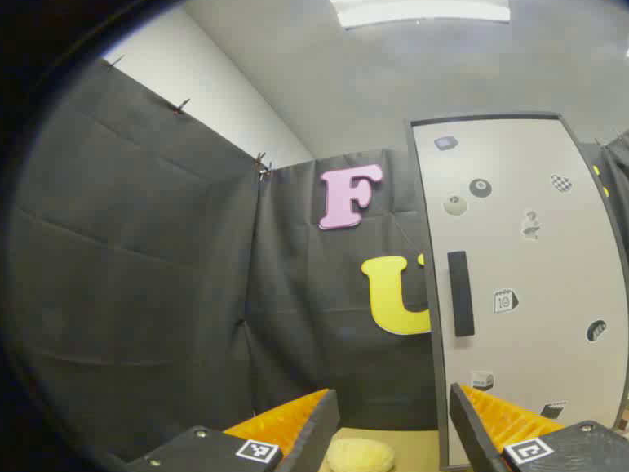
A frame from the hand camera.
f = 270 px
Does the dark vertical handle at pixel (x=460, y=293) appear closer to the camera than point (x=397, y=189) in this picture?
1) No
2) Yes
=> 2
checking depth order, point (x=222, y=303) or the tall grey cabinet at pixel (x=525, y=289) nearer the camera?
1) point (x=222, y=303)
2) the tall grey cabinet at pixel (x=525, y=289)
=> 2
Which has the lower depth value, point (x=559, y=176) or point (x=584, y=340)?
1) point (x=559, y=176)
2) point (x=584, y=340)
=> 2
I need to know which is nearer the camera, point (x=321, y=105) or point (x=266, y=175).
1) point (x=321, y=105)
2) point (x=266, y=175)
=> 2
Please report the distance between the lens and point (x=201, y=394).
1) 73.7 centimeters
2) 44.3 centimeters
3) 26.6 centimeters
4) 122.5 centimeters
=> 1
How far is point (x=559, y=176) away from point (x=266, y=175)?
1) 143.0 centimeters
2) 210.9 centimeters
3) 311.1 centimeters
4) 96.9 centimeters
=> 1
